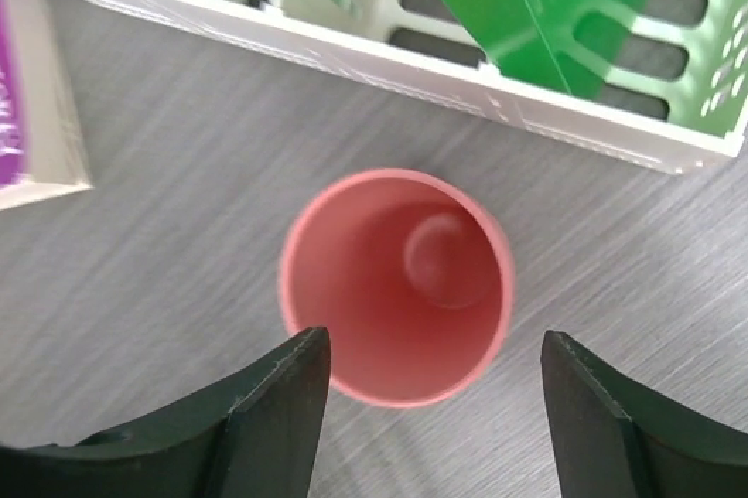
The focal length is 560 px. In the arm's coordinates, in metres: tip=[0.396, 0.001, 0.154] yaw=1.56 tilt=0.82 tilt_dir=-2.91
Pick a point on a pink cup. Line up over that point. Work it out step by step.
Pink cup: at (395, 262)
Spot straight below the gripper: (500, 290)
Offset right in the image: about -0.051 m
Offset up in the image: about 0.012 m
Image right, in the arm's axes = (cos(yaw), sin(yaw)) = (cos(1.56), sin(1.56)) = (0.011, 1.000)
Image up, in the arm's axes = (-sin(yaw), cos(yaw)) = (-1.000, 0.011)
Move = offset right * image right + offset up * image up = -0.051 * (0.011, 1.000) + 0.012 * (-1.000, 0.011) = (-0.013, -0.051) m
New position = tip + move = (0.396, 0.001) + (-0.013, -0.051) = (0.383, -0.050) m
Distance to move = sqrt((-0.013)^2 + (-0.051)^2) = 0.053 m
Already lined up (within 0.02 m)? 0.053 >= 0.02, so no
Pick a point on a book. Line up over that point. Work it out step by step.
Book: at (37, 156)
Spot straight below the gripper: (500, 290)
Offset right in the image: about -0.242 m
Offset up in the image: about 0.066 m
Image right, in the arm's axes = (cos(yaw), sin(yaw)) = (cos(1.56), sin(1.56)) = (0.011, 1.000)
Image up, in the arm's axes = (-sin(yaw), cos(yaw)) = (-1.000, 0.011)
Move = offset right * image right + offset up * image up = -0.242 * (0.011, 1.000) + 0.066 * (-1.000, 0.011) = (-0.069, -0.241) m
New position = tip + move = (0.396, 0.001) + (-0.069, -0.241) = (0.327, -0.240) m
Distance to move = sqrt((-0.069)^2 + (-0.241)^2) = 0.251 m
Already lined up (within 0.02 m)? 0.251 >= 0.02, so no
